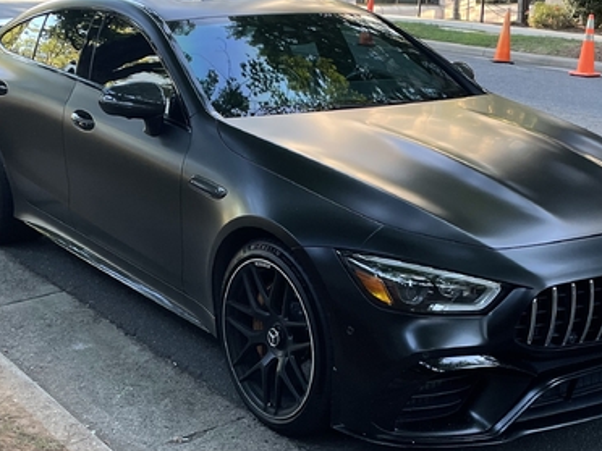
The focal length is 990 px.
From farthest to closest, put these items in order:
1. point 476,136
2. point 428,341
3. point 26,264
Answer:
point 26,264 > point 476,136 > point 428,341

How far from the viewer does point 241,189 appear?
3965mm

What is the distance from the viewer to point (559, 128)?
15.2 feet

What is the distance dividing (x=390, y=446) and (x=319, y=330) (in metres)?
0.57

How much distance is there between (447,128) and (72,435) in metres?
2.05

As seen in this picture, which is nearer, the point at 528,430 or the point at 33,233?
the point at 528,430

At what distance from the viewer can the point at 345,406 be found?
3.56 m

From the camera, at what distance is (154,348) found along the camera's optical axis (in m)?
4.85

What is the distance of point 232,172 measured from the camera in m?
4.04

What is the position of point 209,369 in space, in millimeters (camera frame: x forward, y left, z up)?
(4607, 425, -670)

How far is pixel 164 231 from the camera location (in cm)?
446

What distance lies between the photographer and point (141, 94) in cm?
438

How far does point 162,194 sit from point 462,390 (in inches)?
67.4

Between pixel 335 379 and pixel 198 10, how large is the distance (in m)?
2.25

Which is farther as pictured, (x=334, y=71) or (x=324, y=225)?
(x=334, y=71)

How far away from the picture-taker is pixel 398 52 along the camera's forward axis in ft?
17.4

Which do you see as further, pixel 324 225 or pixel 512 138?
pixel 512 138

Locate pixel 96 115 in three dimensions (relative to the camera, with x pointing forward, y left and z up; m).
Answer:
(4.95, 1.01, 0.54)

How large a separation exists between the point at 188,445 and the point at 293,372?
0.52 metres

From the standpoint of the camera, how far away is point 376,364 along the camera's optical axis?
11.2 ft

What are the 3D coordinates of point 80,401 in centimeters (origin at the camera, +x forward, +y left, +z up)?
(427, 95, -76)

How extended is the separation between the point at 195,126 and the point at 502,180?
137 centimetres

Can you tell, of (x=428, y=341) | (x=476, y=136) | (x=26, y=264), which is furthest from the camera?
(x=26, y=264)
